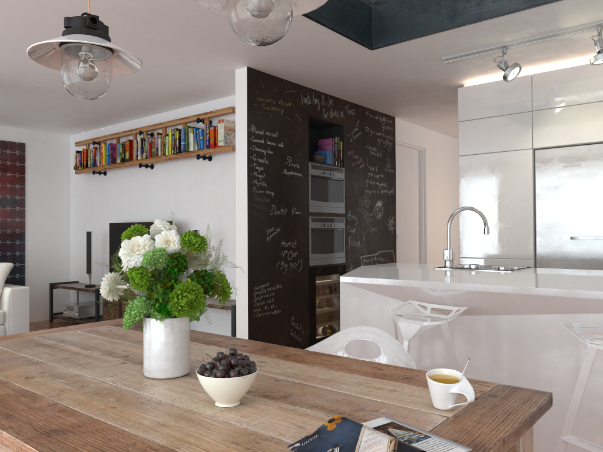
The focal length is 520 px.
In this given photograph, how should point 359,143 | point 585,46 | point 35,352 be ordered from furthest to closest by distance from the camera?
point 359,143
point 585,46
point 35,352

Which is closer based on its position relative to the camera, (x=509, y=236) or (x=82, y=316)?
(x=509, y=236)

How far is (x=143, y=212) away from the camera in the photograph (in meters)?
6.11

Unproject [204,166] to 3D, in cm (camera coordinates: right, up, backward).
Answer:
(-101, 62, -543)

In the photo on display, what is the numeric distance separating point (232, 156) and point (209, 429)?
14.0 feet

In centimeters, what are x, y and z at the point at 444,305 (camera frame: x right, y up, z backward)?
(78, -43, -283)

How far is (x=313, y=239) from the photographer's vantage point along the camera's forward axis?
194 inches

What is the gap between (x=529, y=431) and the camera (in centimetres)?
127

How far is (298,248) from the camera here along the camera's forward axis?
4.76 metres

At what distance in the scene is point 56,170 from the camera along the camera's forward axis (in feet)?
23.2

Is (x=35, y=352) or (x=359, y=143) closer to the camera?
(x=35, y=352)

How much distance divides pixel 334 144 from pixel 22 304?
3573mm

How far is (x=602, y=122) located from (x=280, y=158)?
2.56 m

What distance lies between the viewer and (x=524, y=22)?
3407mm

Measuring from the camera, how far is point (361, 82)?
4.76 metres

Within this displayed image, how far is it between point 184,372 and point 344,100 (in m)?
4.32

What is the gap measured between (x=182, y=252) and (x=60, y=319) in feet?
19.4

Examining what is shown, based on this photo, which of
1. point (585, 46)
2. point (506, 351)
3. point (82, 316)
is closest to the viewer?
point (506, 351)

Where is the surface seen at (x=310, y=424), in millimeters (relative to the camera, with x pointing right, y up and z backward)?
(19, -417, -1098)

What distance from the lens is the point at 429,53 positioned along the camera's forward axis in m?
3.99

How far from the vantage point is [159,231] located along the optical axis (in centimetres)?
151

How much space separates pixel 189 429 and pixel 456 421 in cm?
56

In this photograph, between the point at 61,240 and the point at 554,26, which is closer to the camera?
the point at 554,26
